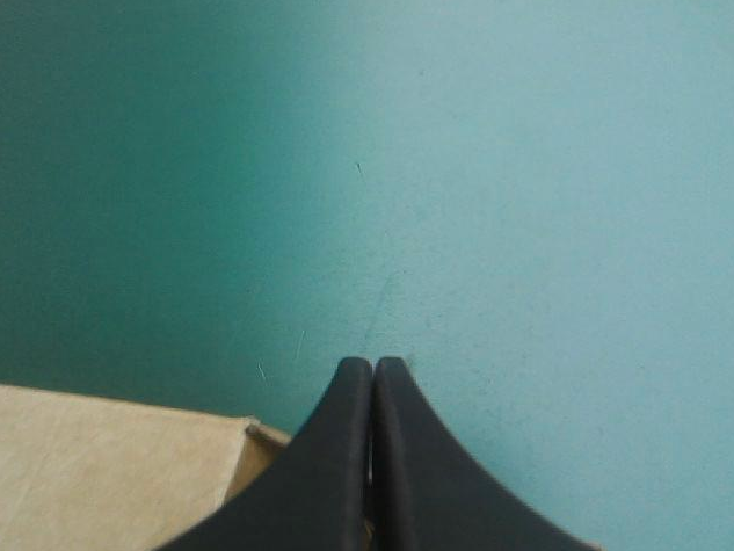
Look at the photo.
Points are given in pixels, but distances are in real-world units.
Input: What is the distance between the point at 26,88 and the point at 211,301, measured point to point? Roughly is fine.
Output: 0.26 m
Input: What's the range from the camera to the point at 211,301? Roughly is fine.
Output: 0.39 m
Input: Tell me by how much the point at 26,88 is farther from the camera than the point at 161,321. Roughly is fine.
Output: 0.08 m
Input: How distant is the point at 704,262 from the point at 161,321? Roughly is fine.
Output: 0.35 m
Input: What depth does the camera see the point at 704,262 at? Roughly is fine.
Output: 0.34 m
